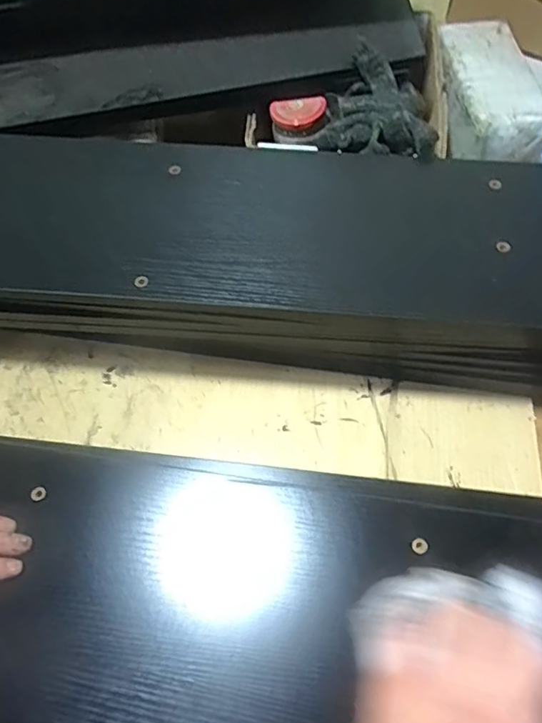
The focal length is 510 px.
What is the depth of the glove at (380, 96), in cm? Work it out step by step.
Edges: (313, 137), (438, 137)
True size ~ 13.6 cm
Size in the image = 438 - 313 = 125 px
Distance from the camera = focal length * true size / size in the image = 510 * 13.6 / 125 = 55.5 cm
